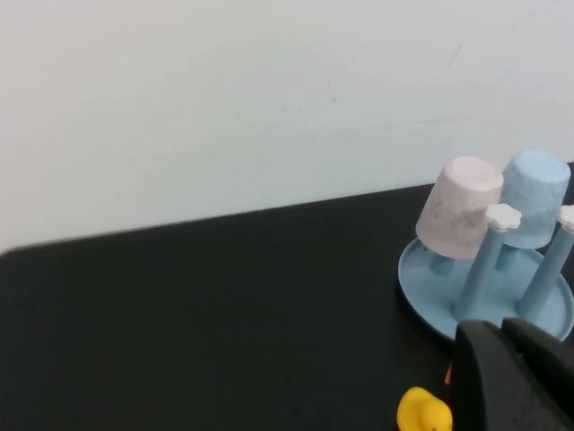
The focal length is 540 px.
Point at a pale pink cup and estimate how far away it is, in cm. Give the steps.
Location: (451, 226)
Endpoints: (440, 254), (479, 159)
Size in pixels = √((479 - 440)² + (254 - 159)²) = 103 px
True size ≈ 11.1 cm
Distance from the camera = focal length · true size / size in pixels = 540 · 11.1 / 103 = 58.2 cm
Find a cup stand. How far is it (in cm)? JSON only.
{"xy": [431, 292], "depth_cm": 66.6}
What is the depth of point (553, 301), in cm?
67.2
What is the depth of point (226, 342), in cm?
59.2
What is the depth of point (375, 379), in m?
0.567
